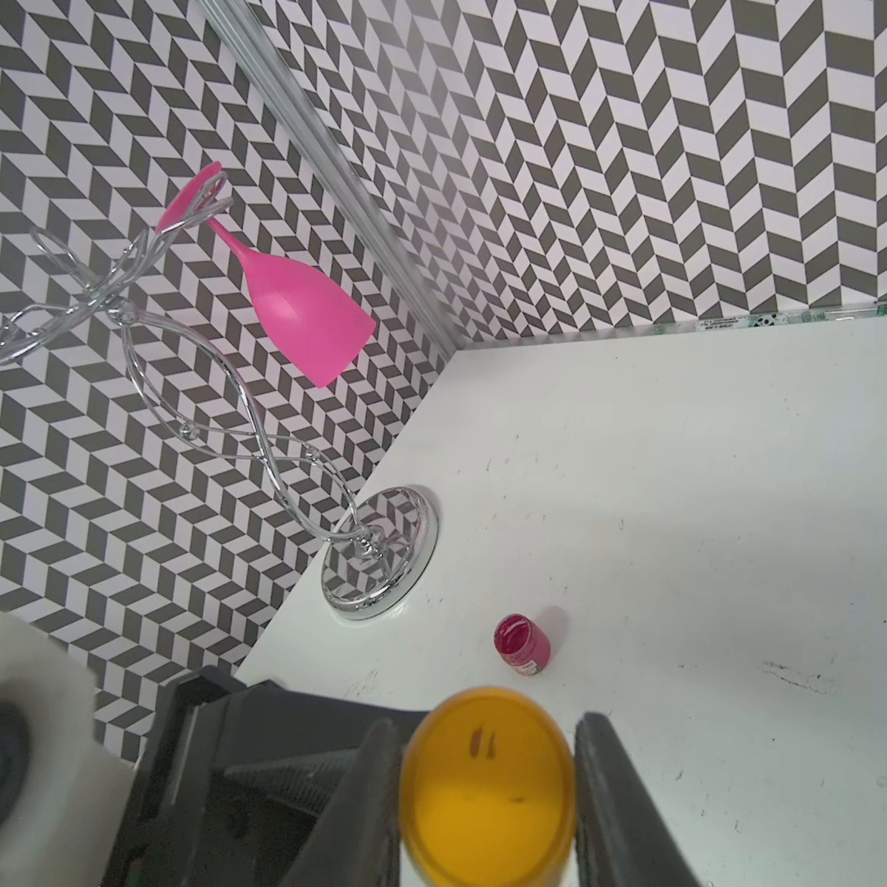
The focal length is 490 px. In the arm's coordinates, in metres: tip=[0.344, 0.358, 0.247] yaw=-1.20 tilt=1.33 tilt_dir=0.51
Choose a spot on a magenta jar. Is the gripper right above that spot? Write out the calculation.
Magenta jar: pixel (520, 641)
Spot straight below the gripper: (487, 750)
Error right in the image: about -0.087 m (measured in the arm's xy plane; from this camera angle, the point appears right of the landing spot)
Error up in the image: about 0.151 m
Image right, in the arm's axes = (cos(yaw), sin(yaw)) = (cos(-1.20), sin(-1.20)) = (0.362, -0.932)
Image up, in the arm's axes = (-sin(yaw), cos(yaw)) = (0.932, 0.362)
Move = error right * image right + error up * image up = -0.087 * (0.362, -0.932) + 0.151 * (0.932, 0.362) = (0.109, 0.136) m
Target = tip + move = (0.344, 0.358) + (0.109, 0.136) = (0.453, 0.494) m
Distance to move = sqrt(0.109^2 + 0.136^2) = 0.174 m
Lined up (within 0.02 m)? 0.174 >= 0.02, so no
